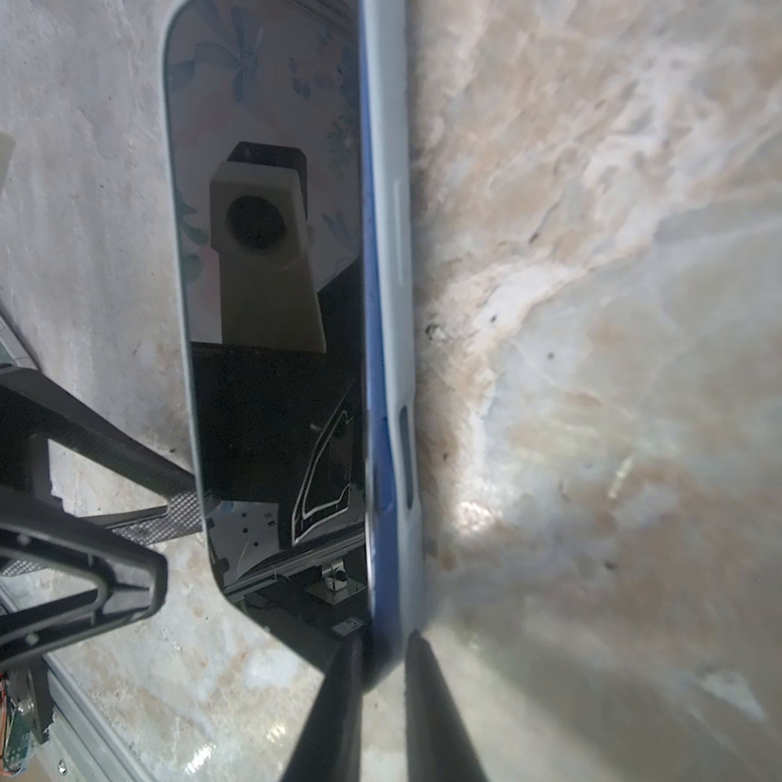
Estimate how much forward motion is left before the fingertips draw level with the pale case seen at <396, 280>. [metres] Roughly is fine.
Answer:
0.03 m.
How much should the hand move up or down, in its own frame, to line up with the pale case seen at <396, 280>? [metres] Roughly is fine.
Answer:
0.07 m up.
